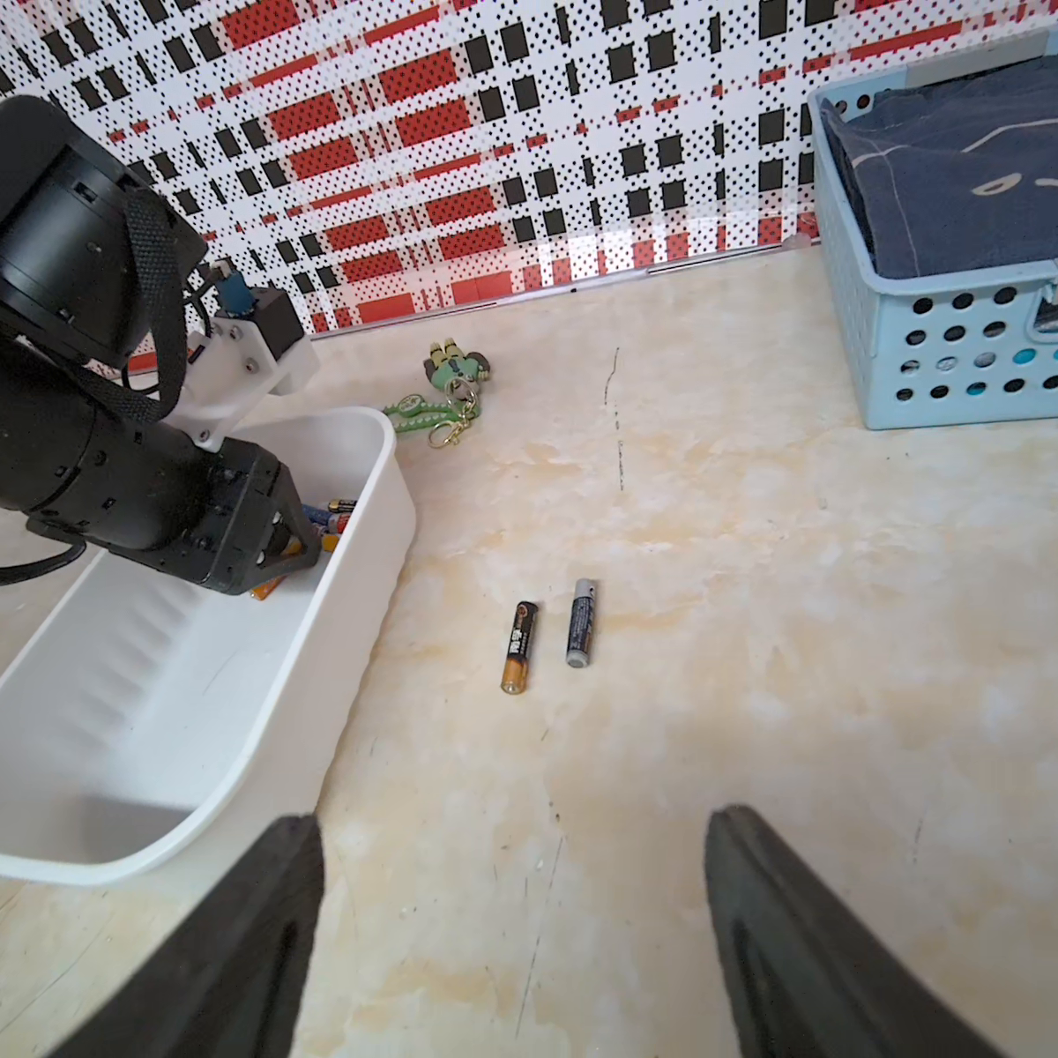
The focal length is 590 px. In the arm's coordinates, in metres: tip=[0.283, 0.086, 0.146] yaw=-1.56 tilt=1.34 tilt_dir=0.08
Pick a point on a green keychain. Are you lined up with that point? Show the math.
Green keychain: at (457, 368)
Spot straight below the gripper: (630, 1053)
Gap right in the picture ≈ -0.071 m
Gap up in the picture ≈ 0.382 m
Picture right, in the arm's axes = (cos(yaw), sin(yaw)) = (cos(-1.56), sin(-1.56)) = (0.011, -1.000)
Picture up, in the arm's axes = (-sin(yaw), cos(yaw)) = (1.000, 0.011)
Move = gap right × picture right + gap up × picture up = -0.071 × (0.011, -1.000) + 0.382 × (1.000, 0.011) = (0.381, 0.075) m
New position = tip + move = (0.283, 0.086) + (0.381, 0.075) = (0.664, 0.161) m
Length of the move = √(0.381² + 0.075²) = 0.388 m
Lined up (within 0.02 m)? 0.388 ≥ 0.02, so no
